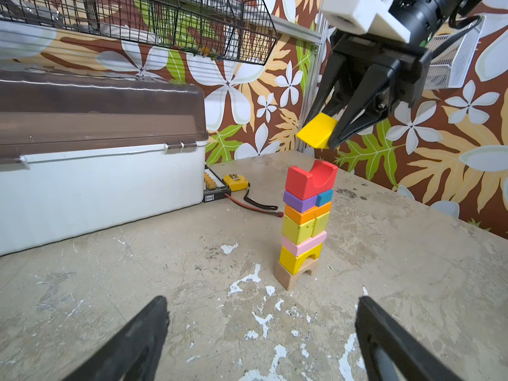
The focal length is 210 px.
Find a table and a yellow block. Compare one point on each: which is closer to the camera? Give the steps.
Table: at (421, 280), depth ≈ 35.1 cm
Yellow block: at (316, 130), depth ≈ 22.9 cm
Depths: 22.9 < 35.1
Closer: yellow block
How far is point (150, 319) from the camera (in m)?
0.080
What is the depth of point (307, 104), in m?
0.883
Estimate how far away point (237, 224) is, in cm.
41.8
